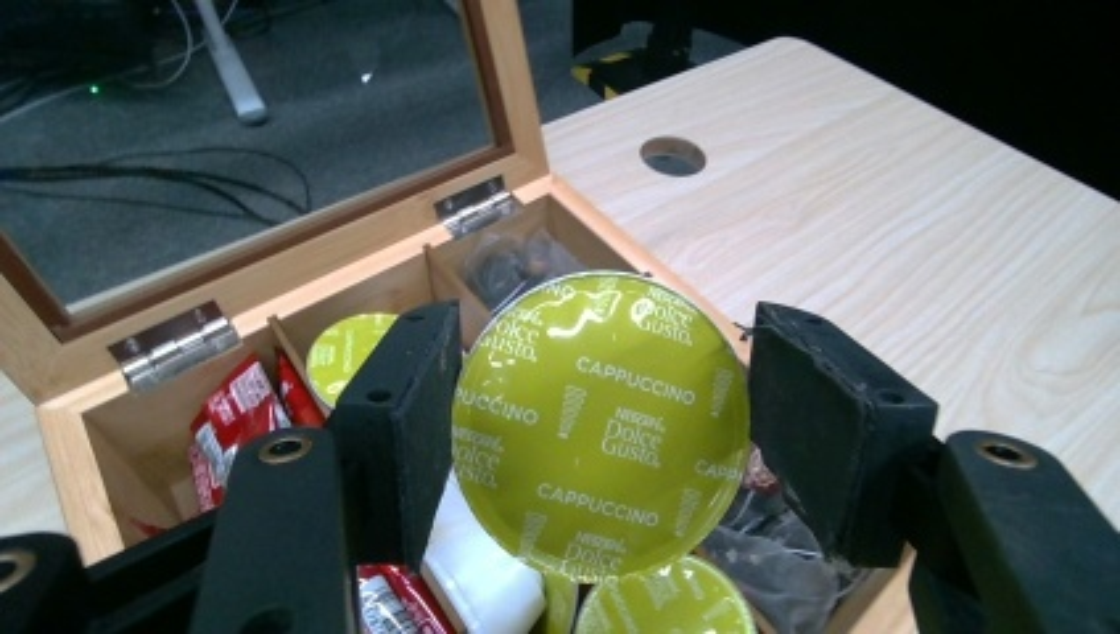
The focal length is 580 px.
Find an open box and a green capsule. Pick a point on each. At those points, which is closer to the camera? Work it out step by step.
Open box: at (77, 463), depth ≈ 18.7 cm
Green capsule: at (600, 421), depth ≈ 8.5 cm
Comparison: 8.5 < 18.7
Closer to the camera: green capsule
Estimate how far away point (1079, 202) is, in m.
0.428
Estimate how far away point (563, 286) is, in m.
0.089
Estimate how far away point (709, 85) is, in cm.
50.2
